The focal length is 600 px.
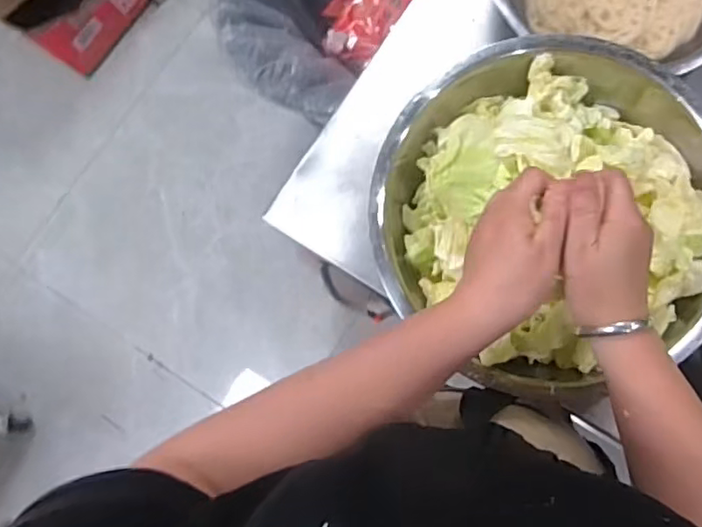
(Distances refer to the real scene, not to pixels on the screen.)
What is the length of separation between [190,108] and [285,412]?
1.406 meters

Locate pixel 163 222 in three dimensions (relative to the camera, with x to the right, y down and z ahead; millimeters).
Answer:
(-444, -101, 1642)

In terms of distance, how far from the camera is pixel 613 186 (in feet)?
1.308

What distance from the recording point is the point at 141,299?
5.361 ft

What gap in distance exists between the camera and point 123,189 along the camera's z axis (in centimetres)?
168.8

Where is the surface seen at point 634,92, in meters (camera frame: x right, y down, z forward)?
(0.300, -0.182, 0.592)

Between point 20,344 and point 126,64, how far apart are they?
75.2cm

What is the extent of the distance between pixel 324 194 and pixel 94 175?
3.896ft

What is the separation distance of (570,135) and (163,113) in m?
1.373

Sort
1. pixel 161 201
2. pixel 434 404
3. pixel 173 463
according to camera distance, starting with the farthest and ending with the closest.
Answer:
pixel 161 201
pixel 434 404
pixel 173 463

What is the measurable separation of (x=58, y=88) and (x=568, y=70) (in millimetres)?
1531

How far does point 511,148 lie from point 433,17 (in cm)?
25.7

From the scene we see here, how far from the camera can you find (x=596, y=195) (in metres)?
0.394

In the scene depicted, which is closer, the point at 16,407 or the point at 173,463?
the point at 173,463

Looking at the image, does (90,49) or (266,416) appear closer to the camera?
(266,416)

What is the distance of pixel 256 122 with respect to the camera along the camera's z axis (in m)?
1.593

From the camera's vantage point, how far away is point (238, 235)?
5.176ft

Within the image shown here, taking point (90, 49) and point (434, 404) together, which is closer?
point (434, 404)

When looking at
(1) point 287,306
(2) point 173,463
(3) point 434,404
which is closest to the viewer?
(2) point 173,463

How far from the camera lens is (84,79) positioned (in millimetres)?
1753

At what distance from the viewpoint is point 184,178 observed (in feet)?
5.403

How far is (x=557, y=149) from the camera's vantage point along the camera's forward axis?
1.677 ft

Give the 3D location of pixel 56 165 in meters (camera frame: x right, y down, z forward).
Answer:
(-0.723, -0.248, 1.741)
